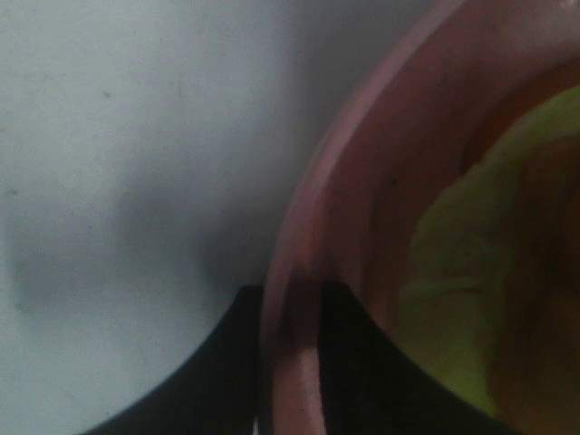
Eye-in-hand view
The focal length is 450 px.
> The spot at column 167, row 339 to the spot at column 351, row 237, how far (cm)? Answer in JSON.
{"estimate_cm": 6.0}
> From where this photo was taken, how far away is the spot at column 59, row 374 (cm)? Answer in JSON.
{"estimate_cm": 12.6}
> Find the depth of the spot at column 225, row 203. Report lengths in cm. Answer in JSON.
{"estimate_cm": 11.9}
> Tell me the distance from the viewpoint to the spot at column 23, row 285. Report lengths in cm. Answer in JSON.
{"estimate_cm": 11.7}
> dist the spot at column 324, row 275 to the spot at column 191, row 228 (cm)? Answer in JSON.
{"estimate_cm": 3.7}
